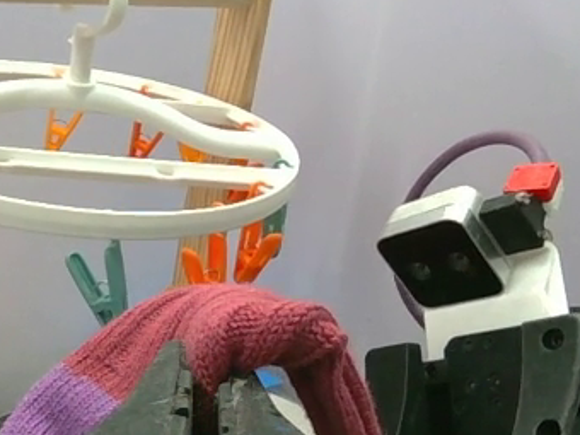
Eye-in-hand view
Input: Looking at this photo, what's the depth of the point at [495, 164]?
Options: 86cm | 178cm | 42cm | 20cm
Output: 86cm
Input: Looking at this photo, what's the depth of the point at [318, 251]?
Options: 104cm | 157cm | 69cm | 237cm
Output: 104cm
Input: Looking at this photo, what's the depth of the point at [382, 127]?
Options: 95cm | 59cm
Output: 95cm
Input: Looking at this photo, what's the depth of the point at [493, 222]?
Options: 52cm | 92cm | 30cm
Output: 30cm
